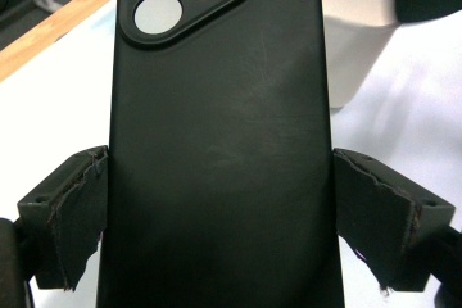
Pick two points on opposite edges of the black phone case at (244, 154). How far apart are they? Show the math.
True size ≈ 7.4 cm
Opposite edges: (111, 154), (330, 154)
Size in the image = 330 - 111 = 219 px
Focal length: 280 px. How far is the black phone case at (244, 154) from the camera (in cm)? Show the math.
Depth = focal length · true size / size in the image = 280 · 7.4 / 219 = 9.5 cm
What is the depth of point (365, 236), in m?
0.077
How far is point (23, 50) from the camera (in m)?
0.411
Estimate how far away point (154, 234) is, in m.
0.091
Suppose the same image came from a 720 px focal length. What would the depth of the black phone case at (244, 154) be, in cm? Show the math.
Depth = focal length · true size / size in the image = 720 · 7.4 / 219 = 24.3 cm
